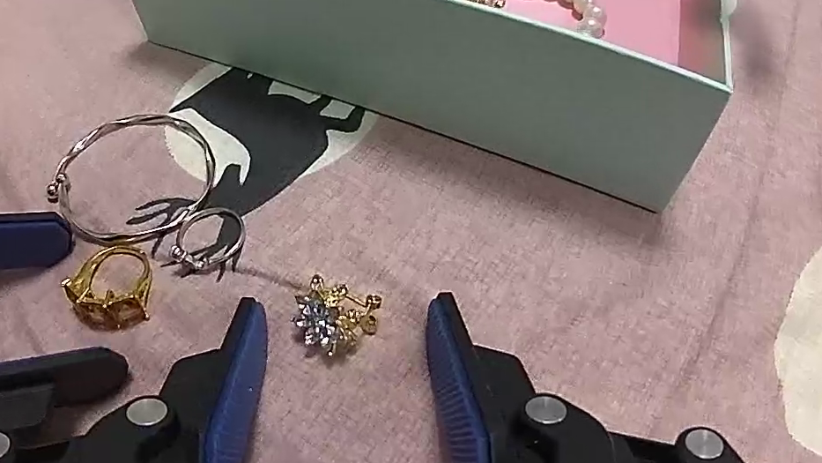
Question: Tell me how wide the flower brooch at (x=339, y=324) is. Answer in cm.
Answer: 1.9 cm

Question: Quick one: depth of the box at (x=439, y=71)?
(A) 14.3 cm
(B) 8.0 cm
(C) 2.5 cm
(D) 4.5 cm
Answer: A

